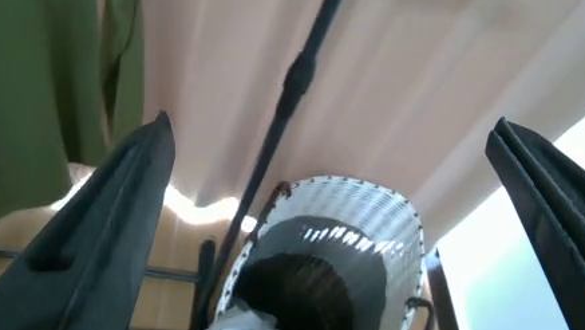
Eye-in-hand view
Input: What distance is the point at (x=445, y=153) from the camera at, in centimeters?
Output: about 106.9cm
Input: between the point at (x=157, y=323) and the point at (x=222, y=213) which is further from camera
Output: the point at (x=222, y=213)
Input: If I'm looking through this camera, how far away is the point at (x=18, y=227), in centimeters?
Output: about 99.6cm
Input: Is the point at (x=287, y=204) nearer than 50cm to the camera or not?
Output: nope
